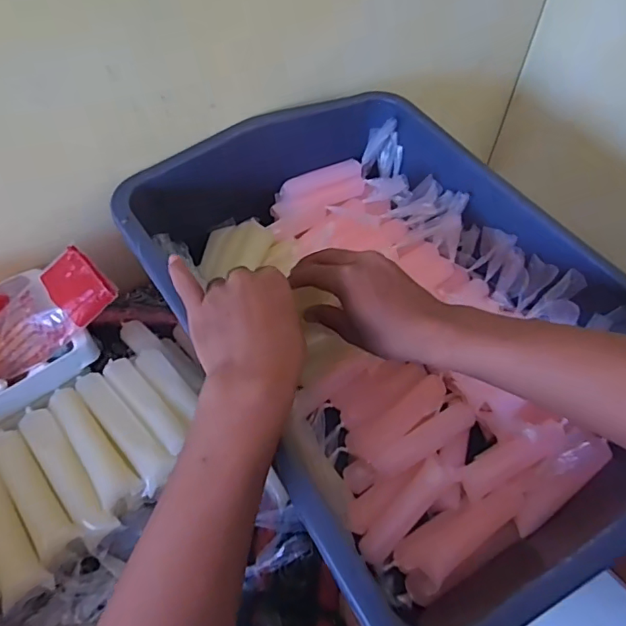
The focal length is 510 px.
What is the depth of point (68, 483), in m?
0.40
